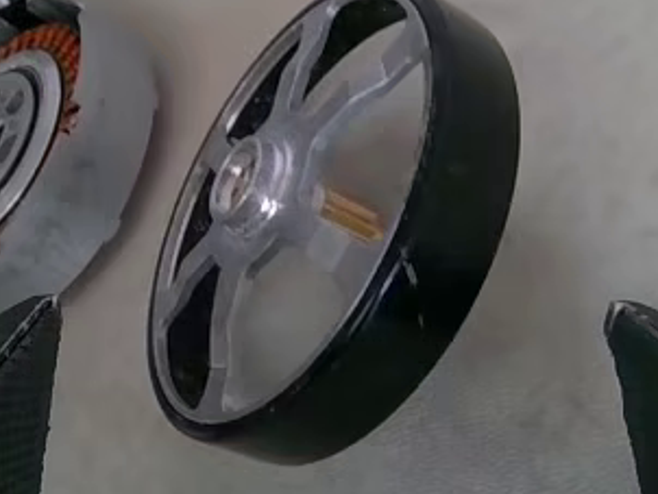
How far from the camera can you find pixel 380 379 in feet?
0.355

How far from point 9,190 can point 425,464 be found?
4.56 inches

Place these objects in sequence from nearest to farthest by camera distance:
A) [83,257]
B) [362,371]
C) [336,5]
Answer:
1. [362,371]
2. [336,5]
3. [83,257]

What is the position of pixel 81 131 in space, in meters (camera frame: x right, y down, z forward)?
(-0.054, -0.025, 0.184)

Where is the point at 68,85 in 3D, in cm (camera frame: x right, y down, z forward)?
(-6.2, -3.8, 19.9)

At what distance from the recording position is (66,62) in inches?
8.05

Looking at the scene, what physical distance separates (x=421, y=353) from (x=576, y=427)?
0.095ft

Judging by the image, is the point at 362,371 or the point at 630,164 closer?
the point at 362,371

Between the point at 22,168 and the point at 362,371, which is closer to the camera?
the point at 362,371

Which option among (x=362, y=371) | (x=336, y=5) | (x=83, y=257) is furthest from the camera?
(x=83, y=257)

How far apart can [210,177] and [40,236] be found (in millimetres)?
60

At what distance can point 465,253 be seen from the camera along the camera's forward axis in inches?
4.16

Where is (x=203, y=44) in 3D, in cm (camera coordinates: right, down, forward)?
(-3.1, -5.0, 21.0)

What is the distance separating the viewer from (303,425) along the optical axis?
0.112 metres

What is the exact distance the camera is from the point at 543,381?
0.128m

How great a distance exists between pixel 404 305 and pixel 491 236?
15 mm

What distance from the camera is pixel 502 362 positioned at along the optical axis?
5.22 inches

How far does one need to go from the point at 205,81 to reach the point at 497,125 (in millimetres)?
110

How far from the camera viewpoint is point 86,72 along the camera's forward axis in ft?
0.611

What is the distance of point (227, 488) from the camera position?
0.502 ft

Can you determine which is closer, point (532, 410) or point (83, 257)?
point (532, 410)

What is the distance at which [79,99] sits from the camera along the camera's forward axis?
18.5 centimetres
